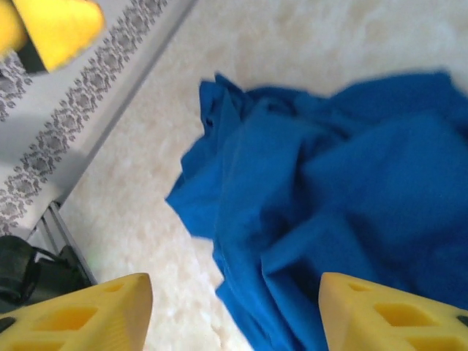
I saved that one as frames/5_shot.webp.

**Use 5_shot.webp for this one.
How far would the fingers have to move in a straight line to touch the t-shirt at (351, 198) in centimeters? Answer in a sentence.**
I'd put it at 11.7 centimeters.

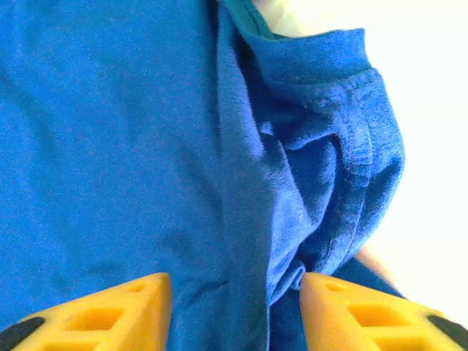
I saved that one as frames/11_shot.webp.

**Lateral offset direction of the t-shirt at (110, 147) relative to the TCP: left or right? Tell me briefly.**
Should be left.

